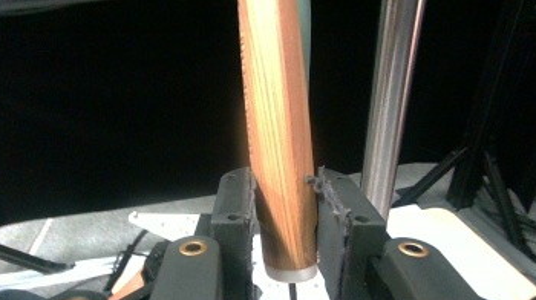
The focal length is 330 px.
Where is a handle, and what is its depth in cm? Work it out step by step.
Pixel: (279, 129)
Edges: (248, 141), (311, 138)
Apparent size = sqrt((311 - 248)^2 + (141 - 138)^2) = 63 px
Real size ≈ 2.1 cm
Distance = focal length * real size / apparent size = 330 * 2.1 / 63 = 11.0 cm
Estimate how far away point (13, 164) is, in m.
1.19
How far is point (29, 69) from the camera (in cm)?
103.9
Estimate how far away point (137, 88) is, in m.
1.12
